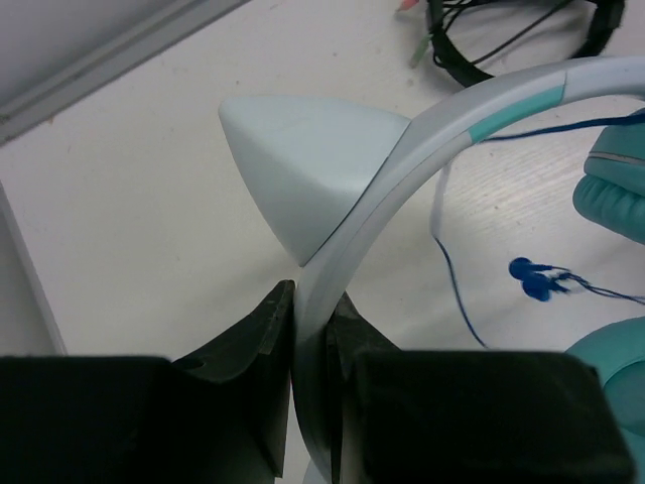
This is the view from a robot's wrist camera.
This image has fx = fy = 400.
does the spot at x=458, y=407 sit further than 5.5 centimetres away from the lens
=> No.
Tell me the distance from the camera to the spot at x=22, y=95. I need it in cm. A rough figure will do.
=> Approximately 48 centimetres.
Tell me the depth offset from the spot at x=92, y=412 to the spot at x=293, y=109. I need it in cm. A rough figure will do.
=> Approximately 7 centimetres.
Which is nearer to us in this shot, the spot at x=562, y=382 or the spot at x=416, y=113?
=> The spot at x=562, y=382.
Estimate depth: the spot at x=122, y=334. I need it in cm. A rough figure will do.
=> Approximately 43 centimetres.
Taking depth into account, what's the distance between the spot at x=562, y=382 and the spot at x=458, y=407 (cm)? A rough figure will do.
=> Approximately 1 centimetre.
